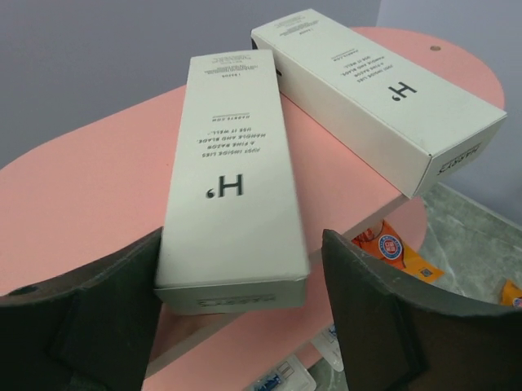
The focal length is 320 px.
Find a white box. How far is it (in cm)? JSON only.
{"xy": [412, 124], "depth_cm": 16.0}
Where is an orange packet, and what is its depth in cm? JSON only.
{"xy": [379, 240], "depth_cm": 31.3}
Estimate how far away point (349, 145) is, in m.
0.195
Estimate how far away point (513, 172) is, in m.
0.557
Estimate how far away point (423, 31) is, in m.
0.535
